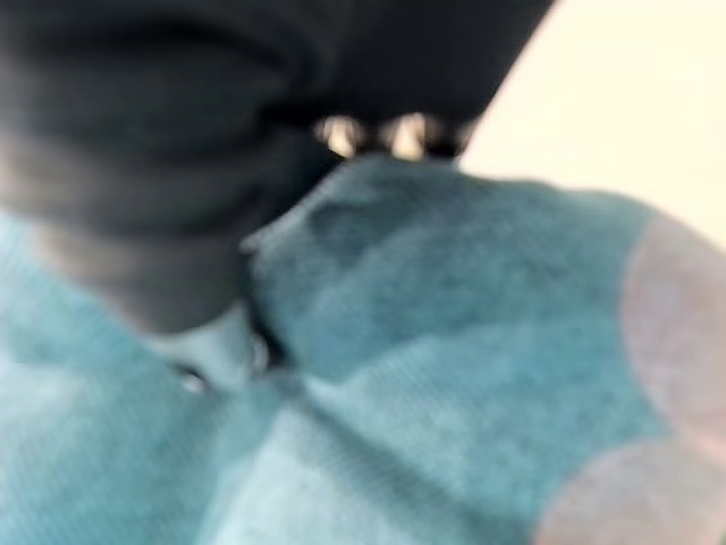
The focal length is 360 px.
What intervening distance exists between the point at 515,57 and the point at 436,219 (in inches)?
1.46

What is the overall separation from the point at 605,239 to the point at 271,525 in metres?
0.104

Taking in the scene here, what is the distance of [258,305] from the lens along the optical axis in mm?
100

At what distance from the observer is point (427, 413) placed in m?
0.085

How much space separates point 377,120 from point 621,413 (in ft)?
0.275

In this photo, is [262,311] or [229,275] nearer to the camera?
[229,275]

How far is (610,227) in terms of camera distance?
0.086 meters

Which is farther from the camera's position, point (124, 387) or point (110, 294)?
point (124, 387)

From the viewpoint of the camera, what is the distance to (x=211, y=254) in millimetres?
67

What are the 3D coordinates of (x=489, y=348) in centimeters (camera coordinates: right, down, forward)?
(3.4, 1.4, 8.5)

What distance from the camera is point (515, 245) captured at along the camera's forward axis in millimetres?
89

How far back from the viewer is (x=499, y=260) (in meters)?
0.089

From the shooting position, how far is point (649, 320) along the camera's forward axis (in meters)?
0.081

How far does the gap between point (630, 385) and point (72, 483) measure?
0.134 m

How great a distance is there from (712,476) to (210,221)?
108 millimetres

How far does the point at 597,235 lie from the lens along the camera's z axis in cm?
8.6

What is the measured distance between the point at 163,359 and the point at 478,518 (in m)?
0.088

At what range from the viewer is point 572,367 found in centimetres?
8.2

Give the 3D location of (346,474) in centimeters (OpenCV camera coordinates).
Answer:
(0.0, 4.3, 8.3)

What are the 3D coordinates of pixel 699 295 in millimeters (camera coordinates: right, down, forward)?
(78, 1, 79)
